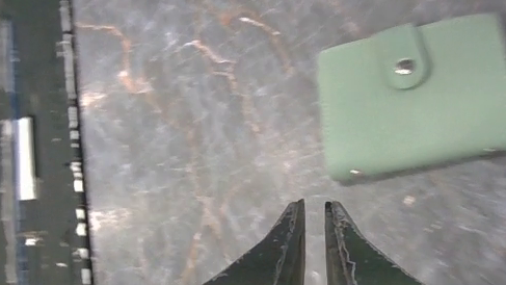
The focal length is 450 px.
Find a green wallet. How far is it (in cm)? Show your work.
Location: (417, 84)
Opposite edges: (403, 25), (428, 165)
Span in pixels = √((428 - 403)² + (165 - 25)²) = 142 px
Real span ≈ 8.1 cm
Depth = focal length · real span / span in pixels = 450 · 8.1 / 142 = 25.7 cm
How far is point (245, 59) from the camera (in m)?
0.305
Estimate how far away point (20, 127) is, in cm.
36.4
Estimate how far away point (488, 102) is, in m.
0.232
